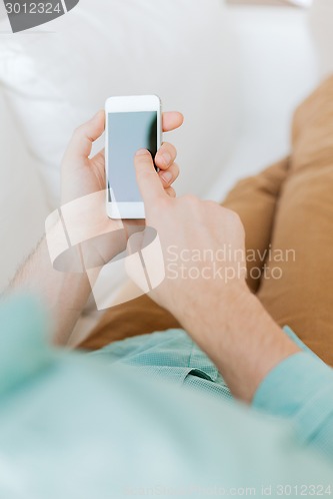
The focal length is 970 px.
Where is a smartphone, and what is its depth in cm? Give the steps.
Location: (123, 148)
Endpoints: (119, 218), (136, 96)
Apparent size = sqrt((136 - 119)**2 + (218 - 96)**2) = 123 px
True size ~ 12.2 cm
Distance from the camera = focal length * true size / apparent size = 970 * 12.2 / 123 = 96.2 cm
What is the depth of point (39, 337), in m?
0.51
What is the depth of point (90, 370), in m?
0.51
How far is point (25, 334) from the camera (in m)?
0.50
